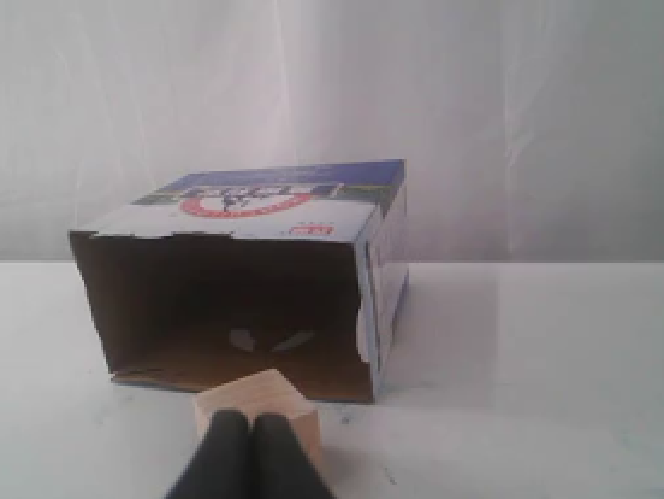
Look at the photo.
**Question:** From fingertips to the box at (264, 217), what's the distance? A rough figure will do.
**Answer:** The gap between the jaw tips and the box at (264, 217) is about 389 mm.

